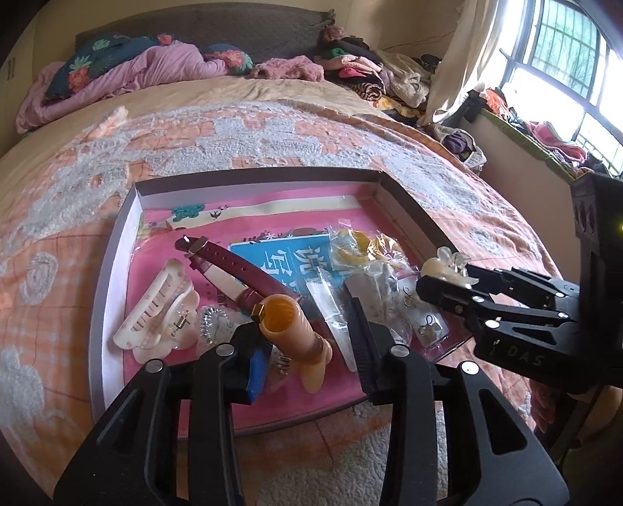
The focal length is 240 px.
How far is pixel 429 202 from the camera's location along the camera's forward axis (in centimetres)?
33.8

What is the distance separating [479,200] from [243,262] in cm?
47.6

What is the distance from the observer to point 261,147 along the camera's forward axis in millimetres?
363

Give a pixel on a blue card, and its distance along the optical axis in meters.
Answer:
(288, 257), 0.204 meters

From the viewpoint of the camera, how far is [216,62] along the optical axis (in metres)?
0.941

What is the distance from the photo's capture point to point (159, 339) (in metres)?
0.112

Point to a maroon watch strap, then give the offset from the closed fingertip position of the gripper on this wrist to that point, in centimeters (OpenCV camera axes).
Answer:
(241, 273), offset (-4.1, -2.0, 1.0)

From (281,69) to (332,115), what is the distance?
2.711 ft

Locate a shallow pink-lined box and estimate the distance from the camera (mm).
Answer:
(117, 249), 146 mm

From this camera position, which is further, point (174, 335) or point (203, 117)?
point (203, 117)

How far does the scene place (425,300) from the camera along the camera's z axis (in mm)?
149

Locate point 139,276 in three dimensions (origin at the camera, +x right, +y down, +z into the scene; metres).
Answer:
(-0.142, 0.024, 0.161)

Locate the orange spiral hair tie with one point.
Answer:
(296, 327)

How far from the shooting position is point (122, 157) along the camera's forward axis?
0.929 feet

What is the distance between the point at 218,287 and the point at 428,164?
19.57 inches

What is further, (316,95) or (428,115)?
(428,115)

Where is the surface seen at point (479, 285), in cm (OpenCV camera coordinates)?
(13.6, 3.0, 15.7)

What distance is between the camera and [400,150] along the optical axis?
0.503 metres

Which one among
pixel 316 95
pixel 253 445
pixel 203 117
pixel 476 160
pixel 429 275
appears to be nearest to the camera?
pixel 253 445

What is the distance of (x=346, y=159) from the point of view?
0.393 m

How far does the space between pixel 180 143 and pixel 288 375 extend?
38.5cm
